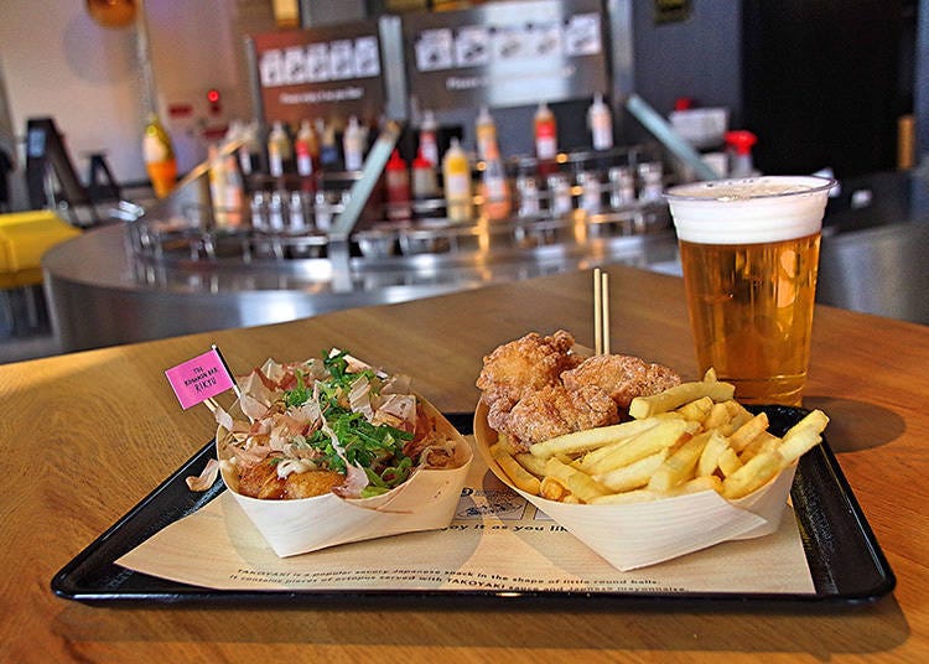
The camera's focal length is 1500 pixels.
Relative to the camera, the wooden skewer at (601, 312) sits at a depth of 86 centimeters.
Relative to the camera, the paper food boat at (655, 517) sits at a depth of 68 centimeters.
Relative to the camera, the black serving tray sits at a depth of 75 centimeters.
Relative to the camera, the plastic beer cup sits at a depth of 88 centimeters.
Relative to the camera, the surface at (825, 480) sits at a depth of 77 centimeters.
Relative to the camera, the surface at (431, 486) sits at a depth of 73 centimeters.
